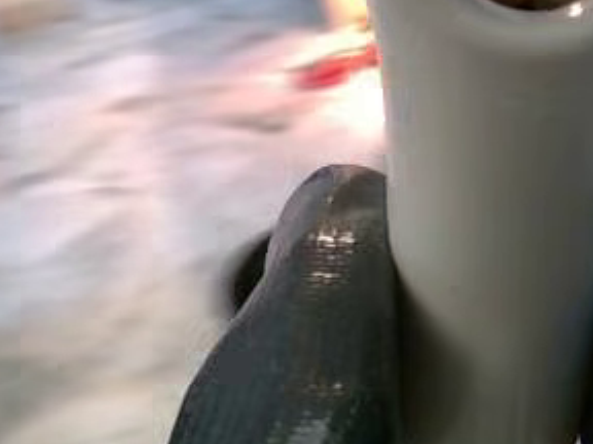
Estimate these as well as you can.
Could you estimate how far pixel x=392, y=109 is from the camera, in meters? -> I'd estimate 0.067 meters.
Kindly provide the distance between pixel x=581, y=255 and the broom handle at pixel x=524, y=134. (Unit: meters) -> I'd say 0.014 meters.
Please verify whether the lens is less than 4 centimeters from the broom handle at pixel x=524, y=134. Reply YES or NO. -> NO
